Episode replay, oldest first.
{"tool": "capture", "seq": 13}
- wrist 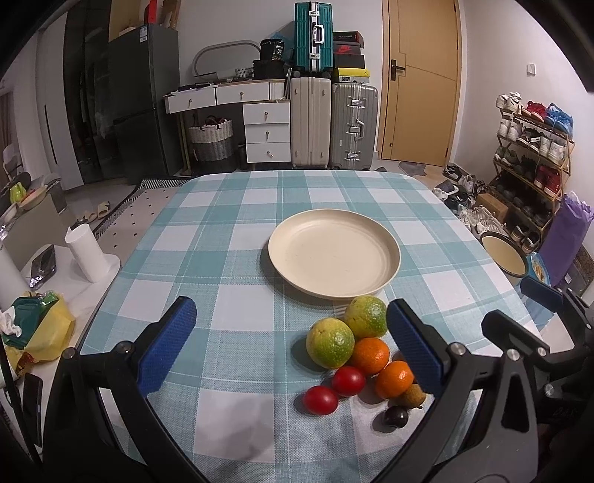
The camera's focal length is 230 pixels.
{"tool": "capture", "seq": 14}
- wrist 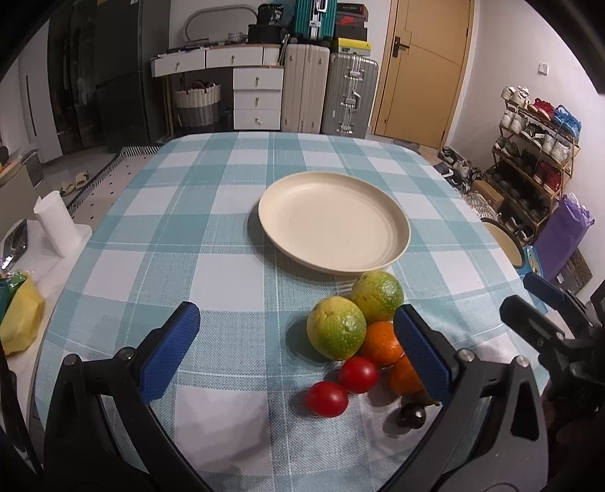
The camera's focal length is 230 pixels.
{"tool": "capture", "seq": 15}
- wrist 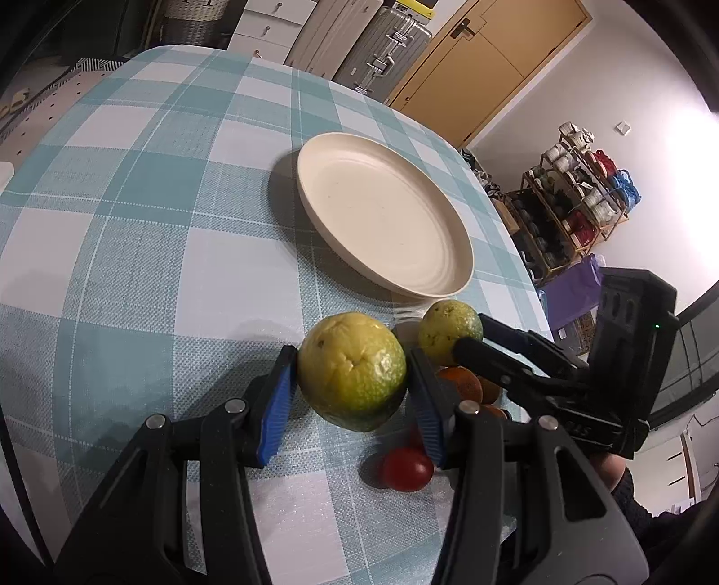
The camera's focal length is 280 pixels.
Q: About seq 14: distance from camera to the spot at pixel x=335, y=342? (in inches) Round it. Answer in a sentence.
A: The camera is 7 inches from the spot at pixel x=335, y=342.
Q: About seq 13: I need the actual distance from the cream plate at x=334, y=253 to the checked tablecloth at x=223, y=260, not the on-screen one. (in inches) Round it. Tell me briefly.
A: Approximately 8 inches.
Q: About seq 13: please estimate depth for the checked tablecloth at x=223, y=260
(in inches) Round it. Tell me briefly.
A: Roughly 16 inches from the viewpoint.
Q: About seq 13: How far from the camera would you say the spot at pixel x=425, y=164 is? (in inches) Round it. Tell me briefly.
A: 94 inches.
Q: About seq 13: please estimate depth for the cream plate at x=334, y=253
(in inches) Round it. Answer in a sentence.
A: It's roughly 16 inches from the lens.
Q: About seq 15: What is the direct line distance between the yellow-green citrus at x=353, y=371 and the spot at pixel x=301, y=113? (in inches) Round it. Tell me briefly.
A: ~15 inches
